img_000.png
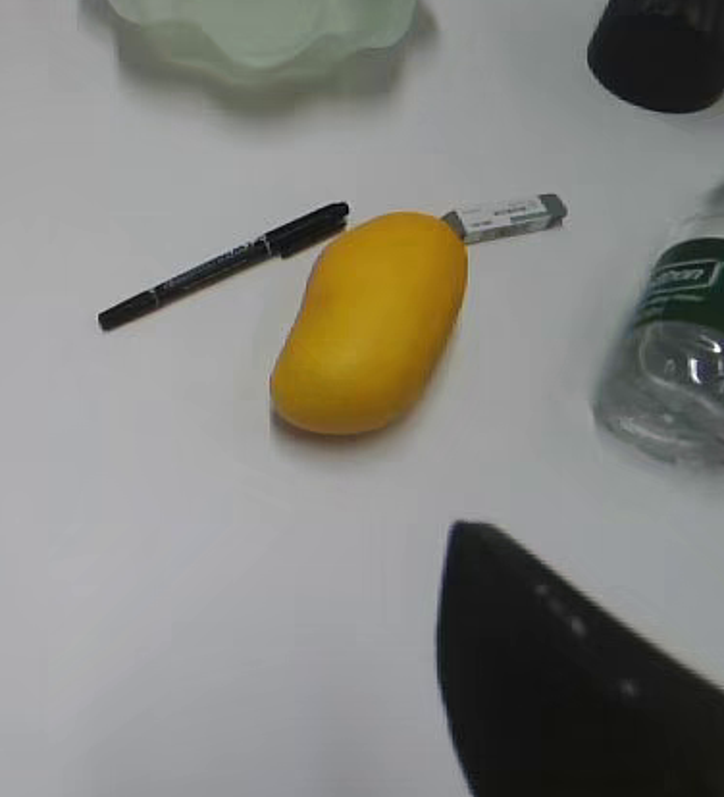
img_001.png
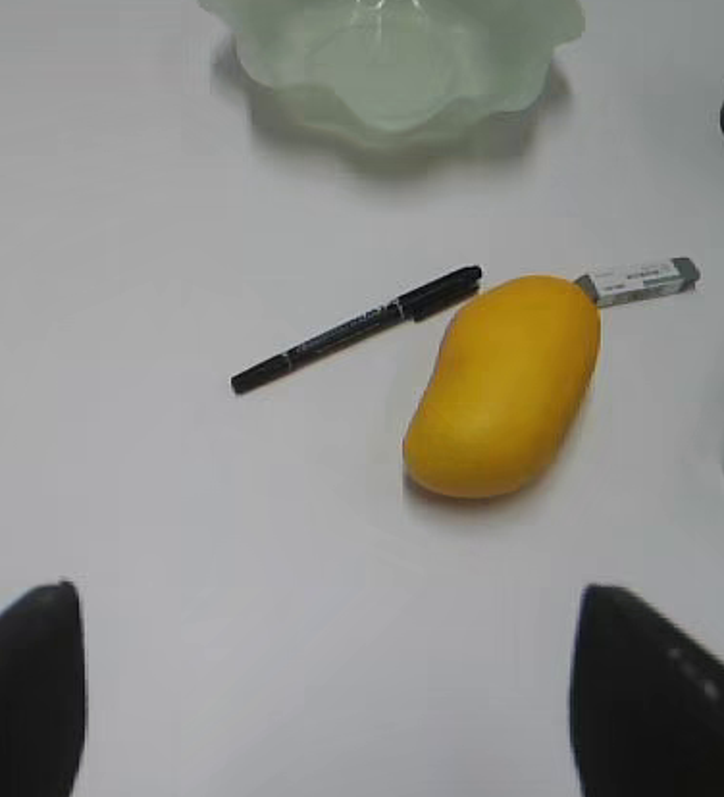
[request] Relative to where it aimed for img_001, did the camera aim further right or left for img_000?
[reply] Right
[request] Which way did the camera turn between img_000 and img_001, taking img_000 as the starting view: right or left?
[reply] Left
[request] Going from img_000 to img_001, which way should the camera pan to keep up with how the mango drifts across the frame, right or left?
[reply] Right
